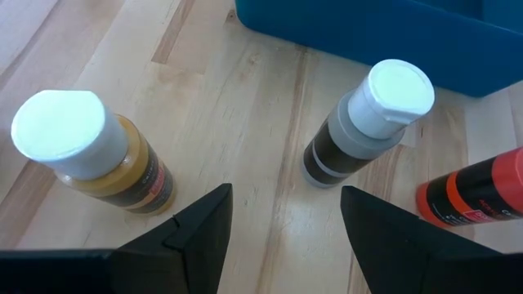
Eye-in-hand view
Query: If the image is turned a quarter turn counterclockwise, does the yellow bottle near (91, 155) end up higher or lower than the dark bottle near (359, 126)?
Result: lower
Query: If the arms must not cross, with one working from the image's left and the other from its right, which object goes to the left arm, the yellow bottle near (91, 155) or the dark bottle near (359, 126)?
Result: the yellow bottle
